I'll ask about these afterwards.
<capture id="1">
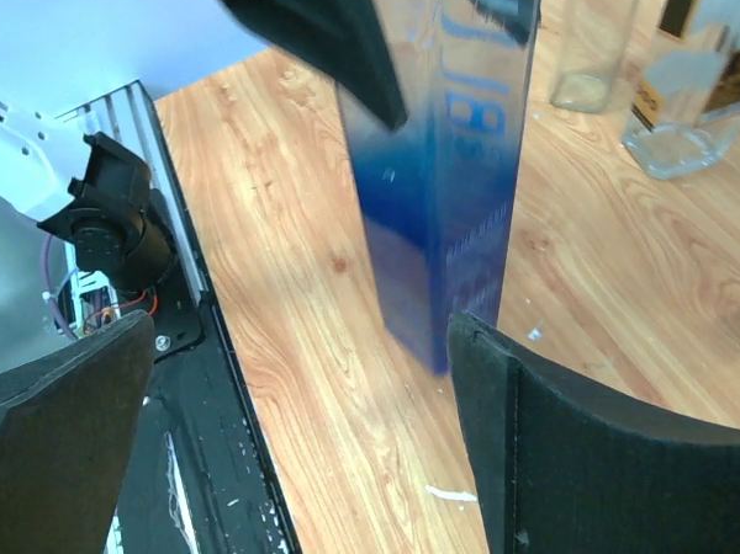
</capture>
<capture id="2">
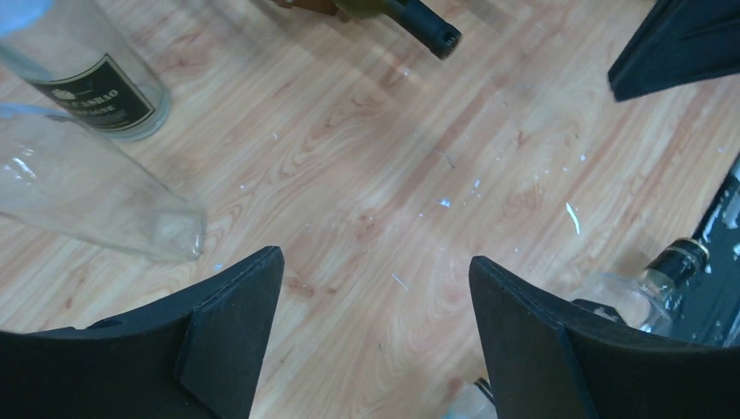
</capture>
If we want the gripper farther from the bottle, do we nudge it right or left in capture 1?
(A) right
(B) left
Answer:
B
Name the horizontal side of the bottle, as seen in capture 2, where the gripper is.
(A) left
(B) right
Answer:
B
